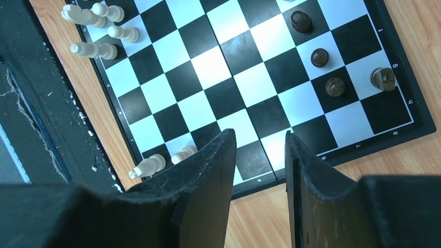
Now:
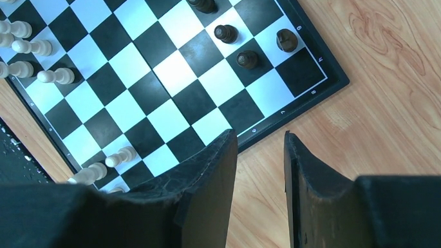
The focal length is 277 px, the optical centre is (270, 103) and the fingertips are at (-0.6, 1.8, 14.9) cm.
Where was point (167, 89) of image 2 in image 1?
[244, 99]
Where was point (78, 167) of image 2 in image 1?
[138, 154]
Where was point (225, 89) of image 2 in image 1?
[303, 110]
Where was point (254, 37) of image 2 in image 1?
[345, 66]
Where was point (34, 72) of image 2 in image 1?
[117, 56]
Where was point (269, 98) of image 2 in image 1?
[347, 129]
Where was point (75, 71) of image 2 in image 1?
[156, 63]
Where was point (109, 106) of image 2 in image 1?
[182, 102]
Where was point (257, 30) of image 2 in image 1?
[350, 59]
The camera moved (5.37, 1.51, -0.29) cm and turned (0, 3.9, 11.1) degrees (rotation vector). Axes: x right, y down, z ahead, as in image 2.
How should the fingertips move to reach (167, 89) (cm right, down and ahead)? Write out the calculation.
Match in image 1: (244, 99)
Lens distortion: small
Corrected for the turn = (244, 99) rotated by (0, -3.9, -11.1) degrees = (225, 106)
Disparity in x = 225 - 167 = 58 px
Pixels from centre = 225 - 270 = -45 px
Depth = (focal length × move right - pixels from centre × move ahead) / disparity = (277 × 5.37 - (-45) × (-0.29)) / 58 = (1487.49 - 13.05) / 58 = 1474.44 / 58 = 25.4 cm
Right of the camera = (x - centre x) × depth / focal length = (167 - 270) × 25.4 / 277 = -9.4 cm
Down from the camera = (y - centre y) × depth / focal length = (89 - 103) × 25.4 / 277 = -1.3 cm
From the fingertips = (right, down, depth) - fingertips = (-9.4, -1.3, 25.4) - (-0.6, 1.8, 14.9) = (-8.8, -3.1, 10.5) cm
Between the fingers? no
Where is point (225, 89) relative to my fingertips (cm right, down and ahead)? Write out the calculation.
Match in image 1: (303, 110)
Lens distortion: small
Corrected for the turn = (303, 110) rotated by (0, -3.9, -11.1) degrees = (285, 105)
Disparity in x = 285 - 225 = 60 px
Pixels from centre = 285 - 270 = 15 px
Depth = (focal length × move right - pixels from centre × move ahead) / disparity = (277 × 5.37 - 15 × (-0.29)) / 60 = (1487.49 - (-4.35)) / 60 = 1491.84 / 60 = 24.9 cm
Right of the camera = (x - centre x) × depth / focal length = (225 - 270) × 24.9 / 277 = -4.0 cm
Down from the camera = (y - centre y) × depth / focal length = (89 - 103) × 24.9 / 277 = -1.3 cm
From the fingertips = (right, down, depth) - fingertips = (-4.0, -1.3, 24.9) - (-0.6, 1.8, 14.9) = (-3.4, -3.1, 10.0) cm
Between the fingers? no
